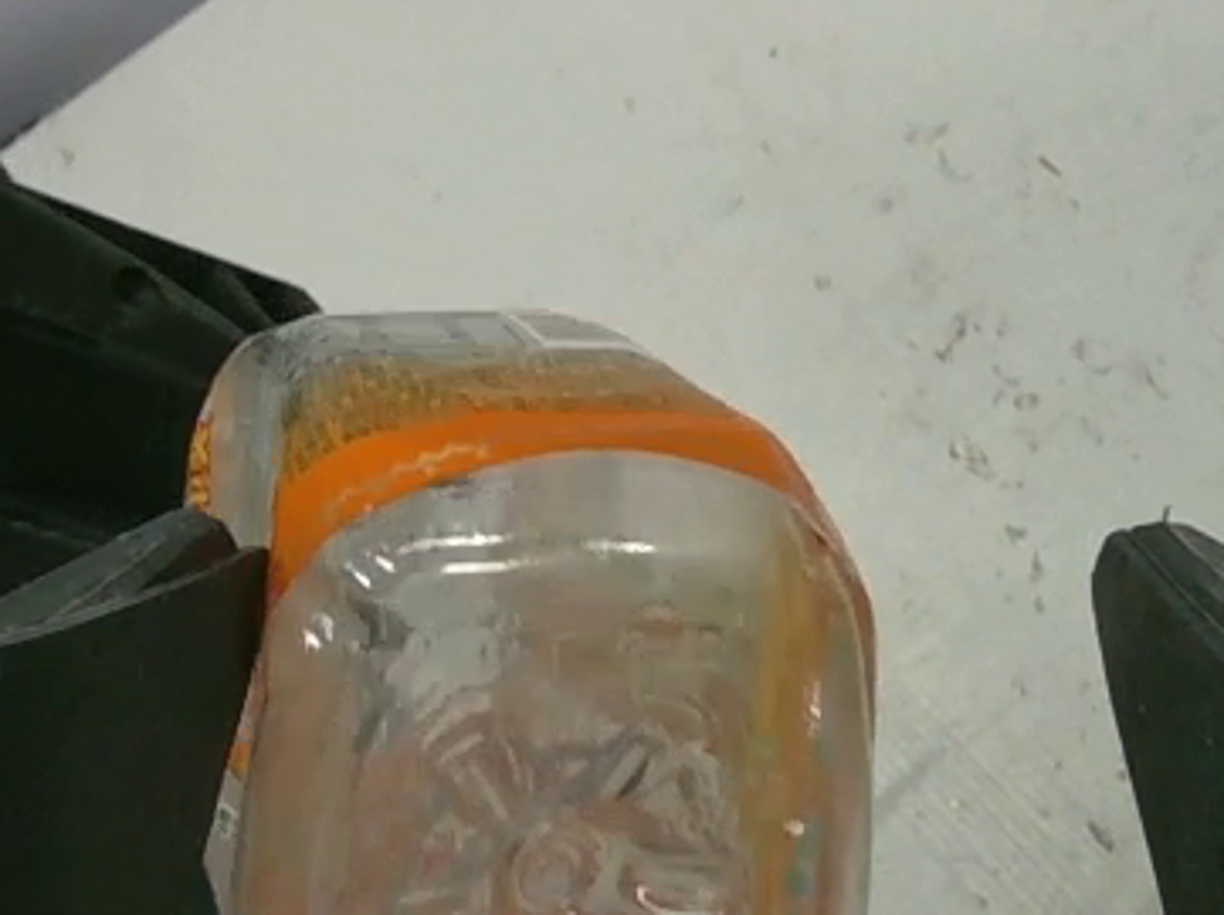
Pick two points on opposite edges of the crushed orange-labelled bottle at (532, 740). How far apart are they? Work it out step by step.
True span: about 6.4 cm
Edges: (239, 740), (869, 740)
Span in pixels = 869 - 239 = 630 px
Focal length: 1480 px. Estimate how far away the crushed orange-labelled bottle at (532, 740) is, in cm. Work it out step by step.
Depth = focal length * true span / span in pixels = 1480 * 6.4 / 630 = 15.0 cm
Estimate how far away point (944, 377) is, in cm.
59.3
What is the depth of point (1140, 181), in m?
0.62
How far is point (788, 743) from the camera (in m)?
0.15
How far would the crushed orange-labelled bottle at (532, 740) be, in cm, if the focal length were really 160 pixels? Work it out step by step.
Depth = focal length * true span / span in pixels = 160 * 6.4 / 630 = 1.6 cm
